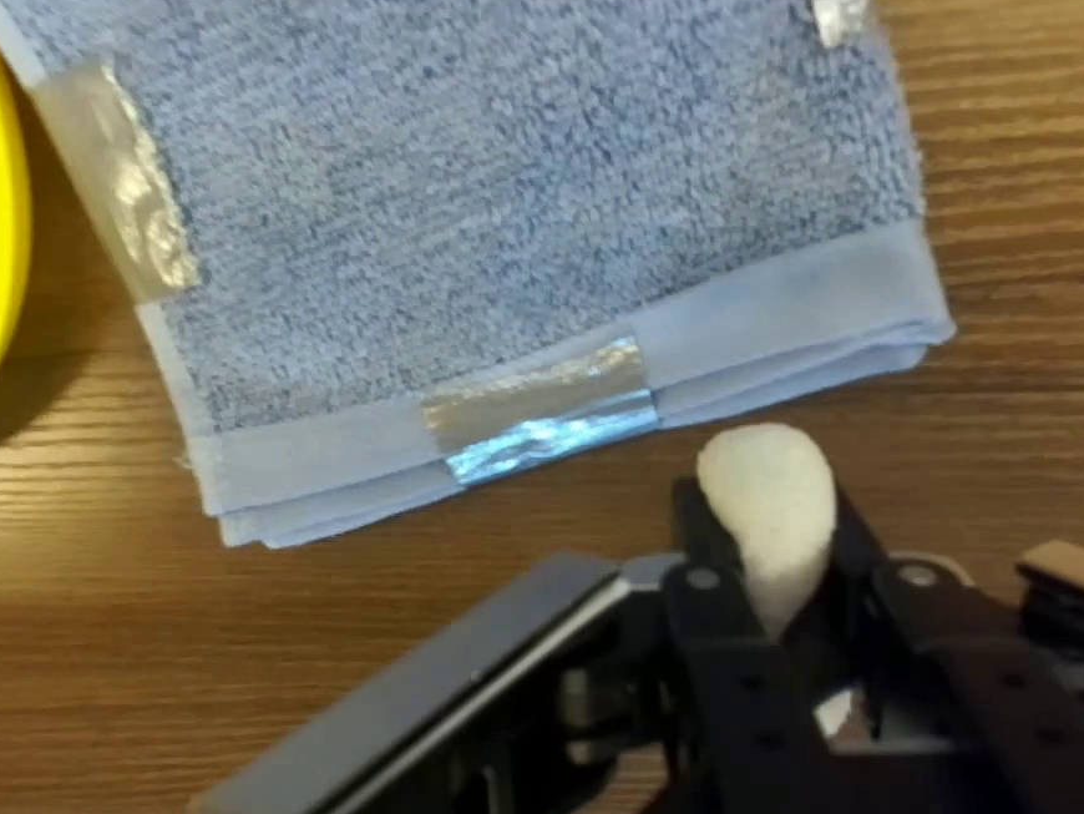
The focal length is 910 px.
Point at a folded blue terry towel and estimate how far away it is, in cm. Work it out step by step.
Pixel: (497, 198)
Endpoints: (118, 269), (889, 45)
Size in the image = √((889 - 118)² + (269 - 45)²) = 803 px
True size ≈ 16.8 cm
Depth = focal length × true size / size in the image = 910 × 16.8 / 803 = 19.0 cm
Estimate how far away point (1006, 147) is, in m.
0.196
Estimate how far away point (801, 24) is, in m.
0.172
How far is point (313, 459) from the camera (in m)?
0.213
